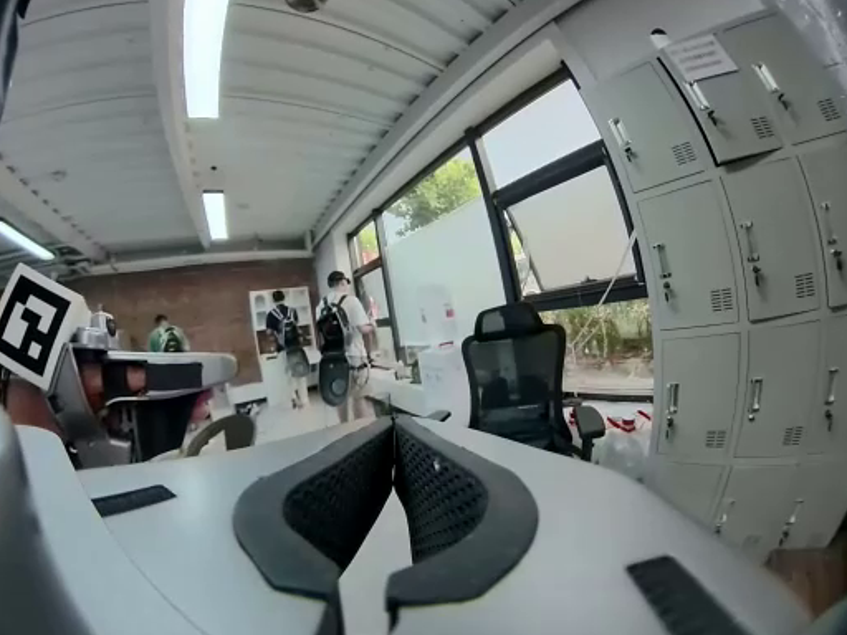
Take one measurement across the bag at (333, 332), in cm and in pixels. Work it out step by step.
Actual size ≈ 41.1 cm
Opposite edges: (331, 304), (336, 352)
Size in pixels = √((336 - 331)² + (352 - 304)²) = 48 px
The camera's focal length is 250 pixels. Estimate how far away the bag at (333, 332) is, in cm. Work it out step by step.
Distance from the camera = focal length × actual size / size in pixels = 250 × 41.1 / 48 = 214.1 cm
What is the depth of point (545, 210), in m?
1.56
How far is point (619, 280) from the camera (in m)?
1.13
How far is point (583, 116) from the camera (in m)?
1.14
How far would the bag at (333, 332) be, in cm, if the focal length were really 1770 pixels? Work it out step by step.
Distance from the camera = focal length × actual size / size in pixels = 1770 × 41.1 / 48 = 1515.6 cm
